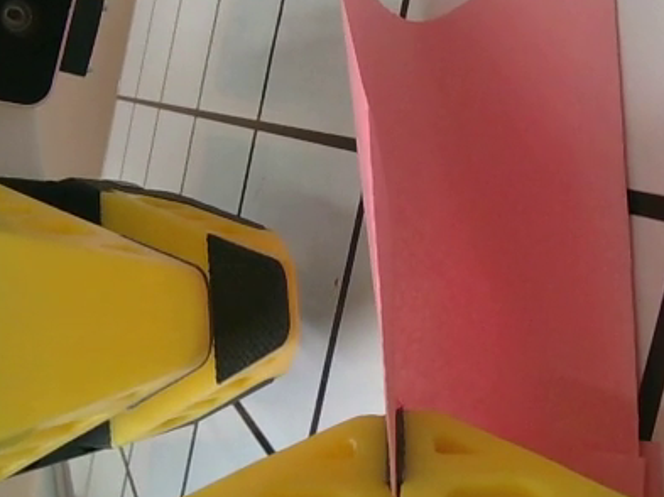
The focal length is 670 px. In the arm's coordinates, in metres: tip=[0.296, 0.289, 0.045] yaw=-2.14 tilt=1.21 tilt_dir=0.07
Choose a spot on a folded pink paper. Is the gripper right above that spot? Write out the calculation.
Folded pink paper: pixel (502, 215)
Where the gripper would land: (559, 452)
Error right in the image ≈ -0.005 m
Error up in the image ≈ 0.043 m
Image right, in the arm's axes = (cos(yaw), sin(yaw)) = (cos(-2.14), sin(-2.14)) = (-0.539, -0.842)
Image up, in the arm's axes = (-sin(yaw), cos(yaw)) = (0.842, -0.539)
Move = error right × image right + error up × image up = -0.005 × (-0.539, -0.842) + 0.043 × (0.842, -0.539) = (0.039, -0.019) m
New position = tip + move = (0.296, 0.289) + (0.039, -0.019) = (0.335, 0.270) m
Distance to move = √(0.039² + (-0.019)²) = 0.043 m
Lined up (within 0.02 m)? 0.043 ≥ 0.02, so no
